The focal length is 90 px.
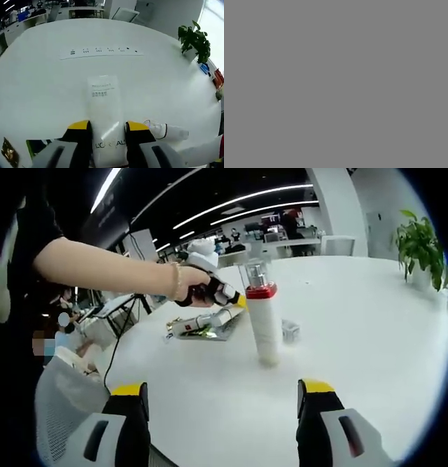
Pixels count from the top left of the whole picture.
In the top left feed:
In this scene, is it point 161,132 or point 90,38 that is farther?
point 90,38

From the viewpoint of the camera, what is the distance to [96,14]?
231.3 cm

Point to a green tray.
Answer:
(34, 145)

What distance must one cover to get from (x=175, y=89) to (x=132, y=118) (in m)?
0.199

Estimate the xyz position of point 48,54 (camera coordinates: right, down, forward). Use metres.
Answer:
(-0.208, -0.097, 0.227)

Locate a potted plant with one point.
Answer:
(194, 42)

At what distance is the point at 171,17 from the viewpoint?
4.841ft

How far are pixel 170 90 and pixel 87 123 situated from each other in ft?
0.821

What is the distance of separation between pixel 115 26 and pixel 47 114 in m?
0.612

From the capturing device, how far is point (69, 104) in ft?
0.499

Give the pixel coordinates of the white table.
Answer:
[48,86]

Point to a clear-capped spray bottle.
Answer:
(166, 130)

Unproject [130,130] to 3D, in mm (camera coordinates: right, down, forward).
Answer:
(20, 49, 85)

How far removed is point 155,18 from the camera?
1.924m

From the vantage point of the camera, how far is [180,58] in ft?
1.491

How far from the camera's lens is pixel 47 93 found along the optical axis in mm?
152

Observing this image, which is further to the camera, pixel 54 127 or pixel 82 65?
pixel 82 65

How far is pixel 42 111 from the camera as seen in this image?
12.7cm

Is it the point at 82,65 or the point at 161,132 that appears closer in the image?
the point at 161,132

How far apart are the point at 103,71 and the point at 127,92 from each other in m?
0.078

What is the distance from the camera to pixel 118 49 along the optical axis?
311 mm
